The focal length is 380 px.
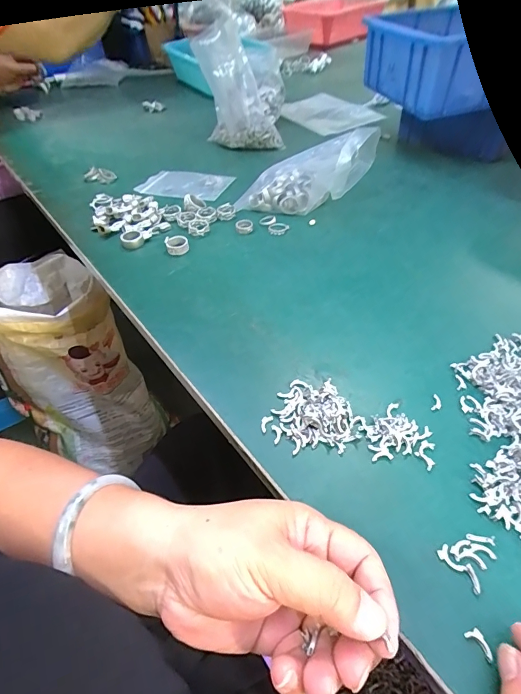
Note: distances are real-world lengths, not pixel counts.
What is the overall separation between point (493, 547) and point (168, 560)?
0.174 metres

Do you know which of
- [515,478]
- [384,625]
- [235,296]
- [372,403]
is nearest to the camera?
[384,625]

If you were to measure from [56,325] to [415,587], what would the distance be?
0.636 m

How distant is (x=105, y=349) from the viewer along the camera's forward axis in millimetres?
740

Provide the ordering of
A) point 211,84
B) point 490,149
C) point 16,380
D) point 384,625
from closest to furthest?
point 384,625 → point 490,149 → point 211,84 → point 16,380

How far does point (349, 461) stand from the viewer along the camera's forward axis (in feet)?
0.821

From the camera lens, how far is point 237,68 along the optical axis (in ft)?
1.929

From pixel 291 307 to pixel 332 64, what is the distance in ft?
3.232

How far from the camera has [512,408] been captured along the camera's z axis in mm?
265

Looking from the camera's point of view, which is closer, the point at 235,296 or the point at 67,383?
the point at 235,296

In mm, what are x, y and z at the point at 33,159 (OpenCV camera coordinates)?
(-375, -310, 630)

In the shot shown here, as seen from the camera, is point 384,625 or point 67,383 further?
point 67,383

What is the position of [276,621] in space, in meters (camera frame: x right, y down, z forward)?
(0.008, 0.135, 0.187)

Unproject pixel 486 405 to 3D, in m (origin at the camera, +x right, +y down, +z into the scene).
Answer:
(0.161, 0.042, 0.271)

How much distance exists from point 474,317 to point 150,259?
33.1 centimetres

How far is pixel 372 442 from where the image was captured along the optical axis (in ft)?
0.847

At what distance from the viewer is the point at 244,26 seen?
4.074ft

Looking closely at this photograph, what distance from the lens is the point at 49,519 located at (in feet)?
0.703

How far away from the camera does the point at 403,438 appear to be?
256 mm

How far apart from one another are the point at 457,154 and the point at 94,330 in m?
0.660

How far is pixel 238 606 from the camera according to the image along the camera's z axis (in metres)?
0.161

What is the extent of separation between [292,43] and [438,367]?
114.8cm

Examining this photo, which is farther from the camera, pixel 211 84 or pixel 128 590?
pixel 211 84
